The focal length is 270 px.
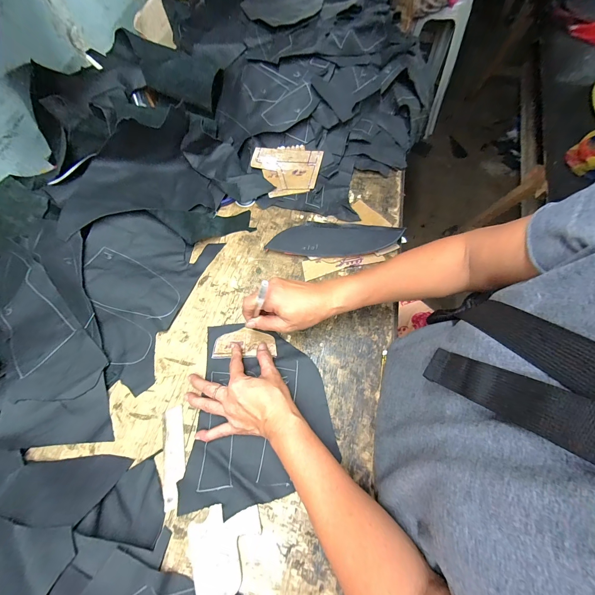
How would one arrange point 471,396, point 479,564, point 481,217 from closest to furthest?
point 479,564 < point 471,396 < point 481,217

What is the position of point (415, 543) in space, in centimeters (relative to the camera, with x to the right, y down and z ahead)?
(11.3, 23.7, 26.3)

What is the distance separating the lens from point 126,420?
1.199 feet

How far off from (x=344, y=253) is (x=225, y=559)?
16.70 inches

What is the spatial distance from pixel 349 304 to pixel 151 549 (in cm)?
35.6

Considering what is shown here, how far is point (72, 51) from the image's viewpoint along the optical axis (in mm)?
494

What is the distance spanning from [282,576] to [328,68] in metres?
0.73

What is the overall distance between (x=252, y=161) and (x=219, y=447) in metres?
0.47

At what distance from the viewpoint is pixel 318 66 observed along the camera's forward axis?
480 millimetres

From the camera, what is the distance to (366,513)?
0.858 ft

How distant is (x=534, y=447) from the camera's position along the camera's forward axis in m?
0.17

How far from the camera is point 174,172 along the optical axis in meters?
0.52

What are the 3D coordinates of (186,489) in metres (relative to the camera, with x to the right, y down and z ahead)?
(-0.135, 0.232, 0.331)

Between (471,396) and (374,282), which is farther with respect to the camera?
(374,282)

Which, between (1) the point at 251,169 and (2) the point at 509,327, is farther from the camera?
(1) the point at 251,169

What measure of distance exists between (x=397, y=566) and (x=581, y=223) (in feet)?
1.02

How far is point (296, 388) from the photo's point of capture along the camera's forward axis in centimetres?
37.3

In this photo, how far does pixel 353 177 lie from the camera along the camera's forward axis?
527 millimetres

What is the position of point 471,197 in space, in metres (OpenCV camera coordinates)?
(0.952, -0.547, 1.493)

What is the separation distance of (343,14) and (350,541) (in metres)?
0.74

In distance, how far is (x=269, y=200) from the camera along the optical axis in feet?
1.65

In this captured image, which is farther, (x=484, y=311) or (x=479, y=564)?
(x=484, y=311)

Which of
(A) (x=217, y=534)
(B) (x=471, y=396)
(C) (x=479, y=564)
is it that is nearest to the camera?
(C) (x=479, y=564)
